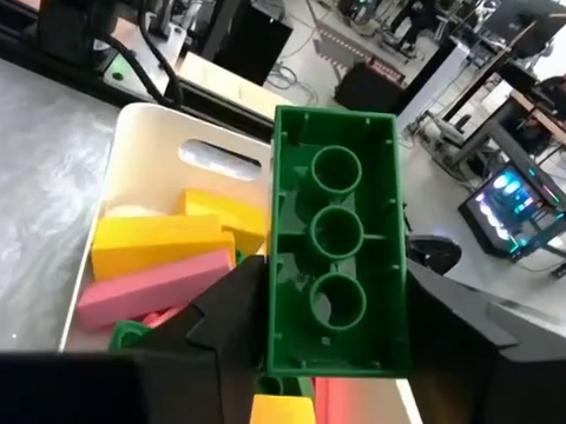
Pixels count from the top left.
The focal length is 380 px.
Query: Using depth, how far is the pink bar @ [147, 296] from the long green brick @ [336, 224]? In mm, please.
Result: ~126mm.
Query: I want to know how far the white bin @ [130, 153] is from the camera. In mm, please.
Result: ~230mm.
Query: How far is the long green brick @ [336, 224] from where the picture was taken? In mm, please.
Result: ~101mm.
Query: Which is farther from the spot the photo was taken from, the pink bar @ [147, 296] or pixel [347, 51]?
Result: Pixel [347, 51].
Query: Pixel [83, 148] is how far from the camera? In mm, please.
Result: ~288mm.
